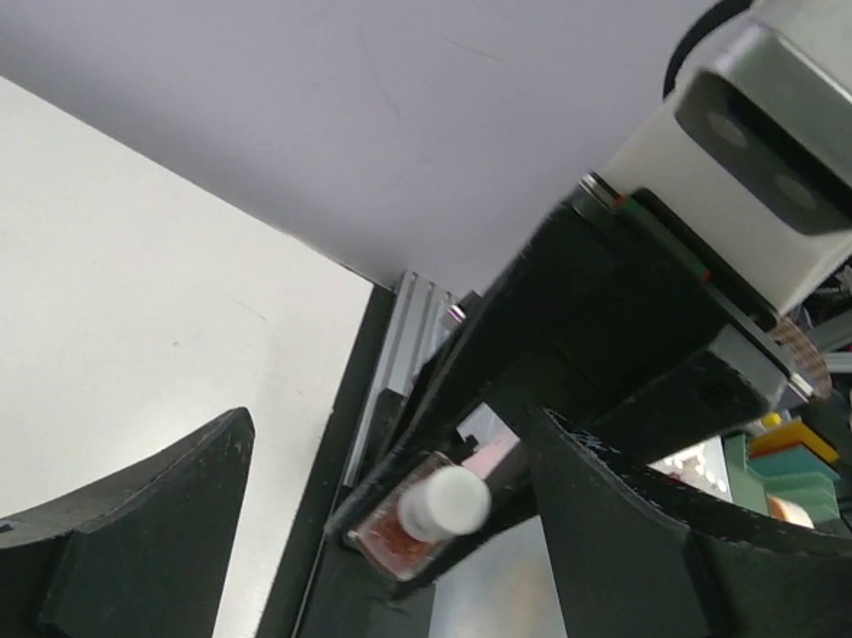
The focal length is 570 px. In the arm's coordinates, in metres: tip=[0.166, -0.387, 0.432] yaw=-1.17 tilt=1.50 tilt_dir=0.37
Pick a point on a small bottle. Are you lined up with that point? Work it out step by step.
Small bottle: pixel (441, 503)
Going straight down, the gripper lands at: (145, 635)
Error right in the image ≈ 0.010 m
Error up in the image ≈ -0.024 m (measured parallel to the ground, though from here the point appears above the landing spot)
Image right, in the arm's axes = (cos(yaw), sin(yaw)) = (cos(-1.17), sin(-1.17)) = (0.390, -0.921)
Image up, in the arm's axes = (-sin(yaw), cos(yaw)) = (0.921, 0.390)
Move = error right · image right + error up · image up = 0.010 · (0.390, -0.921) + (-0.024) · (0.921, 0.390) = (-0.018, -0.019) m
Goal = tip + move = (0.166, -0.387) + (-0.018, -0.019) = (0.148, -0.406) m
Length of the move = √((-0.018)² + (-0.019)²) = 0.026 m
Lined up (within 0.02 m)? 0.026 ≥ 0.02, so no
